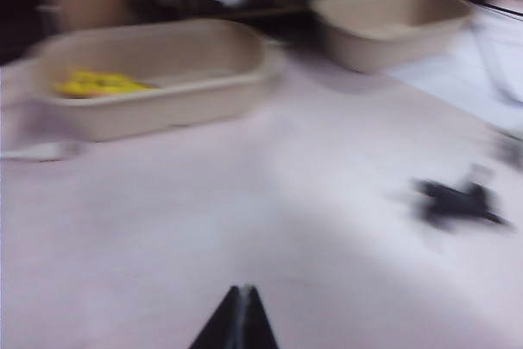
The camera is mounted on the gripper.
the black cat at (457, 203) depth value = 26 centimetres
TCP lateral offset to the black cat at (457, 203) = Right: 12 centimetres
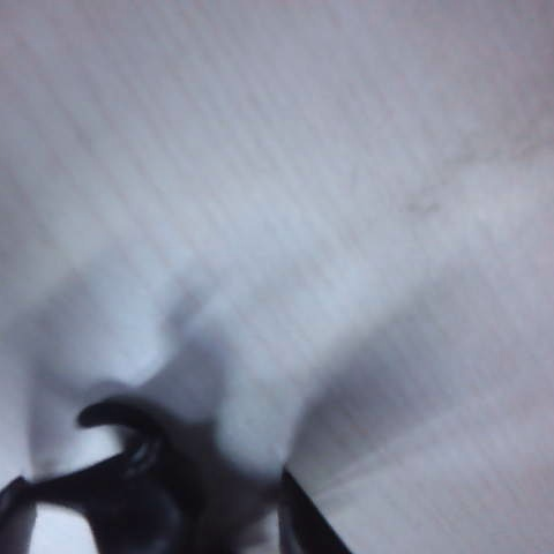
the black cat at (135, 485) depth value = 10 centimetres
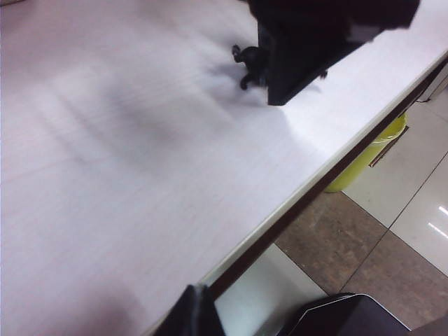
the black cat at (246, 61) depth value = 20 centimetres
